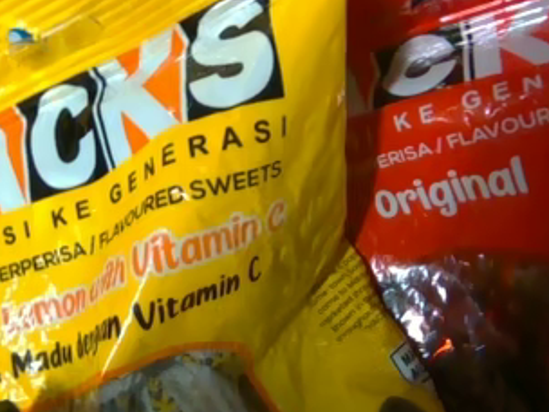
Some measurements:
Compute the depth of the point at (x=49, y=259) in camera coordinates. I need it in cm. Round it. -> 9
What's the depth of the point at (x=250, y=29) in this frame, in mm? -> 95
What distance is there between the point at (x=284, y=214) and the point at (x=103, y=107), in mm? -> 36
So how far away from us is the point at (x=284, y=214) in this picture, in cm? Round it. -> 10
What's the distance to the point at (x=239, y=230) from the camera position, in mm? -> 92
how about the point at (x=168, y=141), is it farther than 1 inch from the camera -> Yes
